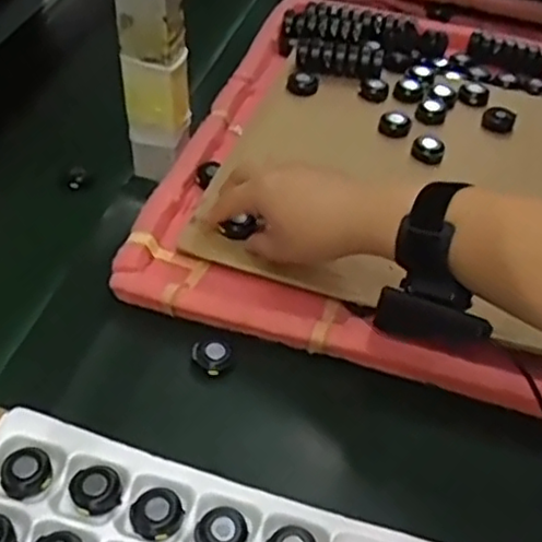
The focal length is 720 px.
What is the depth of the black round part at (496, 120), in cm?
70.0
